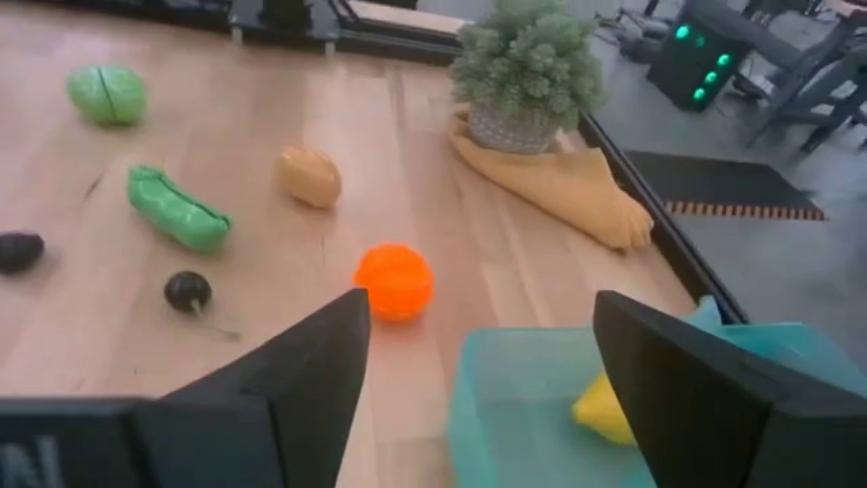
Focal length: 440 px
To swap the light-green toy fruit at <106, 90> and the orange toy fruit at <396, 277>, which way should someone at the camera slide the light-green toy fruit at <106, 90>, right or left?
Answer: right
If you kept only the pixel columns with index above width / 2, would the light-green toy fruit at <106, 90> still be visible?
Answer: no
